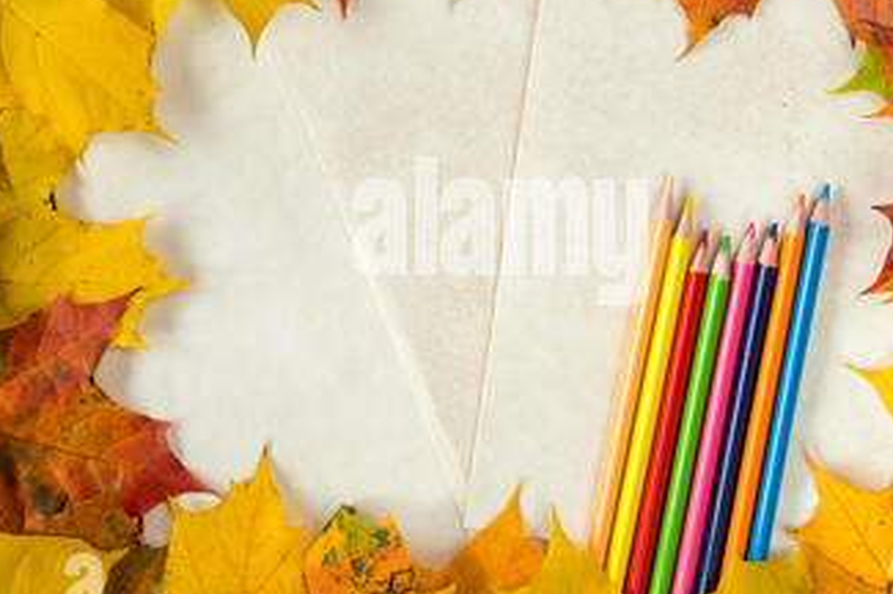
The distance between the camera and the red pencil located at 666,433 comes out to 71.4 cm.
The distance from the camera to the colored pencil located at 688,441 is 71.4 cm.
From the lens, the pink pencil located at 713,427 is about 71.3 cm away.
